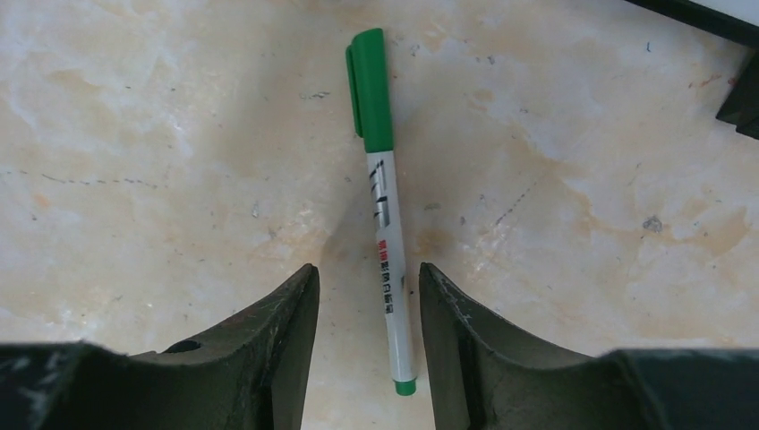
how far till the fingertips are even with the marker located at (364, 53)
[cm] roughly 5.0 centimetres
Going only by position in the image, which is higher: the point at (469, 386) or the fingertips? the fingertips
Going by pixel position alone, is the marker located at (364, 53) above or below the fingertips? above
